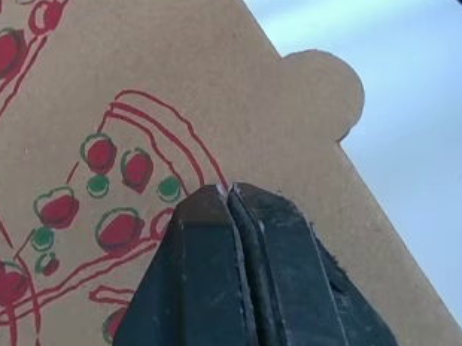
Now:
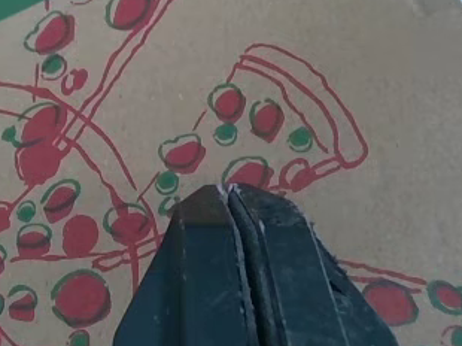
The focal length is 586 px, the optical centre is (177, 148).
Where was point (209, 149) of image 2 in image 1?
[82, 203]
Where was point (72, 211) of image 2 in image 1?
out of view
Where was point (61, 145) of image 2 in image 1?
out of view
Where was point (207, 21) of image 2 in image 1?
[80, 70]
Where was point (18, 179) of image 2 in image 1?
out of view
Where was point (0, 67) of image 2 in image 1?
out of view
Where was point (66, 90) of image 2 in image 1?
out of view
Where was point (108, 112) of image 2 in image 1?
out of view
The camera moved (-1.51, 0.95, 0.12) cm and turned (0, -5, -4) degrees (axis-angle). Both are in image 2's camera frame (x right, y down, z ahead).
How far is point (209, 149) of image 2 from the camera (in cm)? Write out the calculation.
Match in image 1: (82, 203)
Lens distortion: small
With the camera's turn undone = (82, 203) rotated by (0, 5, 4) degrees = (130, 198)
Disparity in x = 130 - 209 = -79 px
Pixels from centre = 130 - 177 = -47 px
Depth = (focal length * move right - pixels from centre * move ahead) / disparity = (586 * (-1.51) - (-47) * 0.12) / (-79) = (-884.86 - (-5.64)) / (-79) = -879.22 / (-79) = 11.1 cm
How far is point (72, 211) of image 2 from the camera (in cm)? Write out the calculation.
Match in image 1: out of view, so can't triangulate
Depth by eye ≈ 11.3 cm
